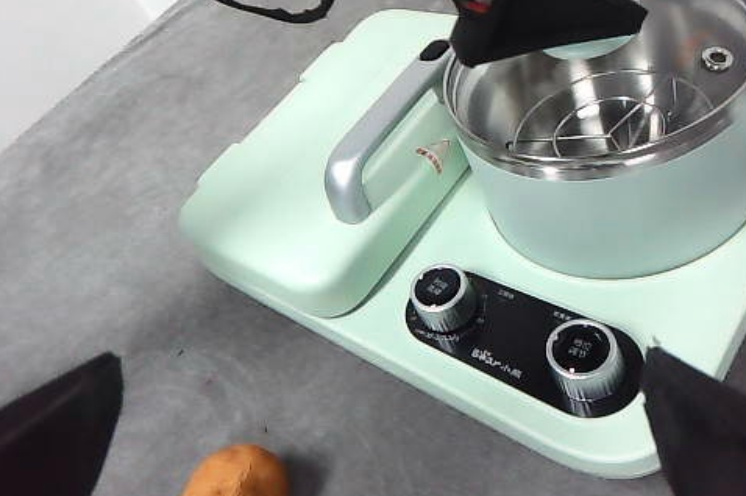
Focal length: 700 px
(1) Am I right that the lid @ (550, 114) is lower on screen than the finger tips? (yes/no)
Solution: No.
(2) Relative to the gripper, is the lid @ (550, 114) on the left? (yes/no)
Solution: No.
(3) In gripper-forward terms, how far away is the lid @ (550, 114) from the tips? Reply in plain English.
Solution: To be level with the lid @ (550, 114), the gripper must still advance 26.8 cm.
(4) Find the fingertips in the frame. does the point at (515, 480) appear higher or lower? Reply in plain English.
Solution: The point at (515, 480) is lower in the frame.
